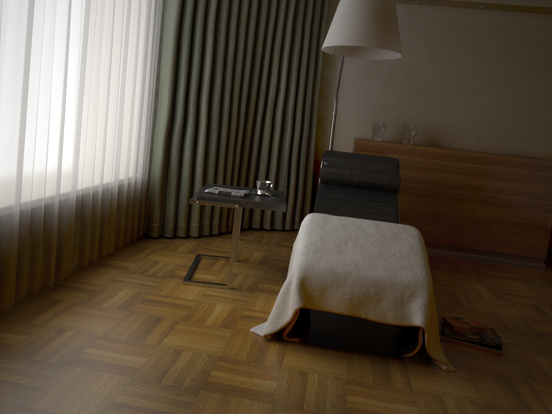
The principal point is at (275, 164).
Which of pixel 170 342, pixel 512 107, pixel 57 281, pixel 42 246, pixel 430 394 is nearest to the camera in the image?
pixel 430 394

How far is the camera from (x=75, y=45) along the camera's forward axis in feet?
7.83

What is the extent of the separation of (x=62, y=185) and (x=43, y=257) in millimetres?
369

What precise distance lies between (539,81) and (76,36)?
3845mm

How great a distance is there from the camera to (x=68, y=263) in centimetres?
255

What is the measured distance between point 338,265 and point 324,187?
1.35 meters

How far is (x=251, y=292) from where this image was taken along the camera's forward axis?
8.87ft

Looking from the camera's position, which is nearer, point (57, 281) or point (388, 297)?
point (388, 297)

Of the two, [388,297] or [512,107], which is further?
[512,107]

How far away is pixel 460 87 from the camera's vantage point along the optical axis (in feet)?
14.3

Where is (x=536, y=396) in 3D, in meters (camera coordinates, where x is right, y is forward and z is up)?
(1.05, 1.92, -0.93)

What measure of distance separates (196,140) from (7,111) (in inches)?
68.8

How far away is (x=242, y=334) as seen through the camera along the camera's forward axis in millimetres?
2178

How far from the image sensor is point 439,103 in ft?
14.4

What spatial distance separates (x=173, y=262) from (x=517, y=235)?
111 inches

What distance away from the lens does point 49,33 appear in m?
2.18

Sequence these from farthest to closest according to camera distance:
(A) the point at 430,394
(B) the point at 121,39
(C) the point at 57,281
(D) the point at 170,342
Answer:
(B) the point at 121,39 > (C) the point at 57,281 > (D) the point at 170,342 > (A) the point at 430,394

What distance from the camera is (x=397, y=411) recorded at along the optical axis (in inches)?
67.4

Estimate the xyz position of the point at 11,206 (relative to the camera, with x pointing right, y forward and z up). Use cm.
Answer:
(-113, 203, -18)

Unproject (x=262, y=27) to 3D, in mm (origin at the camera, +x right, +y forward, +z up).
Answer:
(-108, 3885, 1113)

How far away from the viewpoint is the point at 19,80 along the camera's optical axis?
1.99 m

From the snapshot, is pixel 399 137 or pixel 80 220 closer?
pixel 80 220

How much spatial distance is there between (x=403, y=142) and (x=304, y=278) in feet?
7.91
